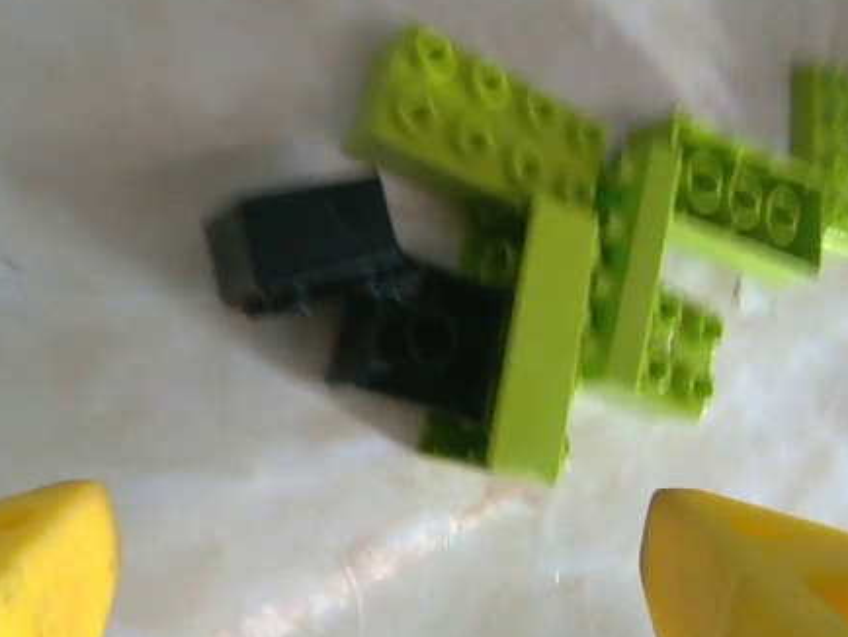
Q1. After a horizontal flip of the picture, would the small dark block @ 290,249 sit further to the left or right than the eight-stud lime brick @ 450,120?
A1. Right

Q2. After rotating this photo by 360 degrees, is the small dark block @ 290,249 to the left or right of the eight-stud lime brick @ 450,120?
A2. Left

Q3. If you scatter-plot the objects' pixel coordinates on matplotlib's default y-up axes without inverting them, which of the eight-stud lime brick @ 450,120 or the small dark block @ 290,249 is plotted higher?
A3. The small dark block

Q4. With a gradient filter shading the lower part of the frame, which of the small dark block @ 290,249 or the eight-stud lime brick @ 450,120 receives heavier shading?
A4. The small dark block

